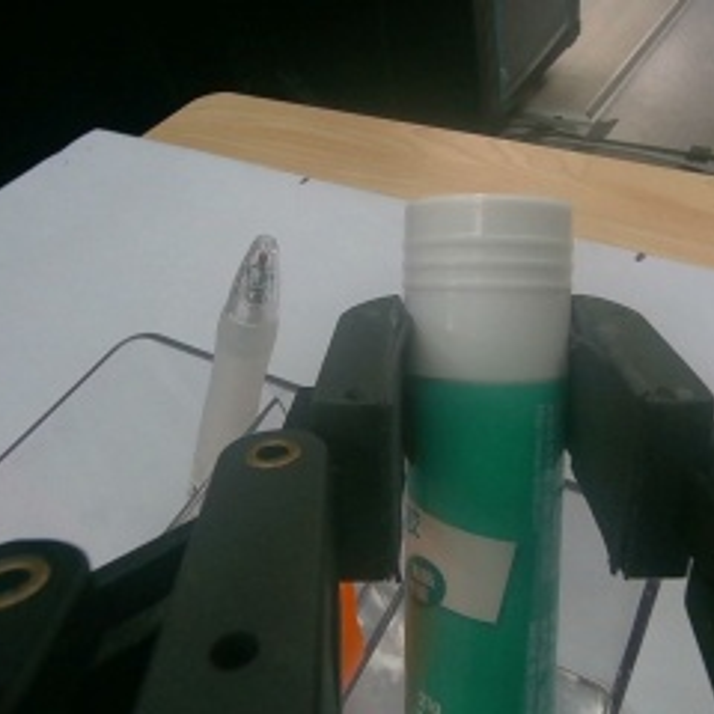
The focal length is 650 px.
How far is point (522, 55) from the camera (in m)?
1.620
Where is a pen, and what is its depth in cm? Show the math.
Pixel: (248, 313)
Endpoints: (214, 361), (267, 371)
Apparent span = √((267 - 214)² + (371 - 361)²) = 54 px
Real span ≈ 1.0 cm
Depth = focal length · real span / apparent span = 650 · 1.0 / 54 = 12.0 cm
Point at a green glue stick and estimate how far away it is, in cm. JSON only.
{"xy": [486, 242], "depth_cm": 8.6}
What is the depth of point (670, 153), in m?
1.557
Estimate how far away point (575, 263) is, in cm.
29.9
